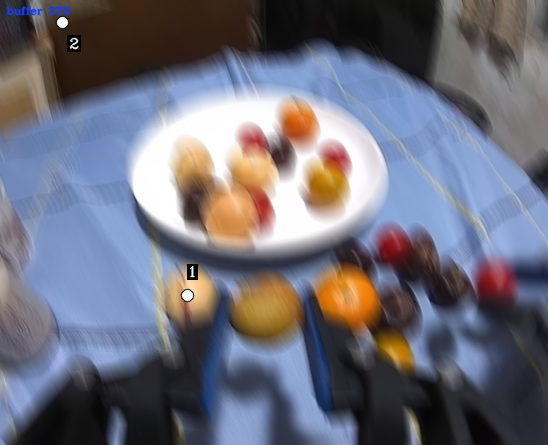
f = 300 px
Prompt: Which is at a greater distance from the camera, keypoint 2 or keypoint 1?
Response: keypoint 2

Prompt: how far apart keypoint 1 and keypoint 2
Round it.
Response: roughly 49 inches

